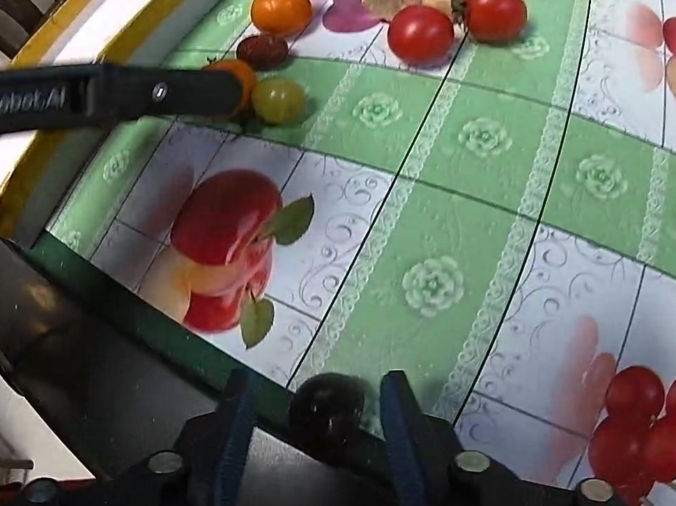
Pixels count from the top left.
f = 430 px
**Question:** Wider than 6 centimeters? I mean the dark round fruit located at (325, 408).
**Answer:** no

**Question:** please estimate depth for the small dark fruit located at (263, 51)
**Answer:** 21 centimeters

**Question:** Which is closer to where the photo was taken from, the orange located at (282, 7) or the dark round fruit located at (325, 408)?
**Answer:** the dark round fruit

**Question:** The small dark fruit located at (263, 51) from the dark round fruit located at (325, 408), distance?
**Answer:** 19 centimeters

